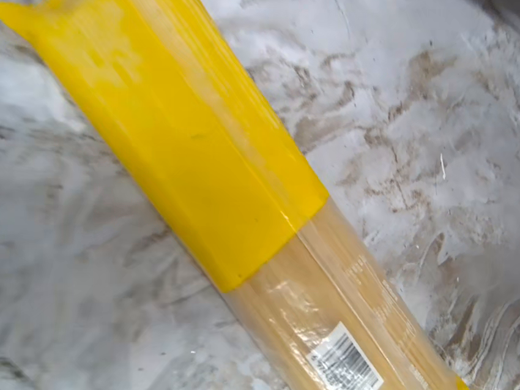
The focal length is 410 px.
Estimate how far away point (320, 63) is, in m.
0.257
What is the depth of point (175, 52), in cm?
18.3
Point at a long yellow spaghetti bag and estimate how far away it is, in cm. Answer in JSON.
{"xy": [123, 33], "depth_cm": 17.7}
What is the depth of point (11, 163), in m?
0.174
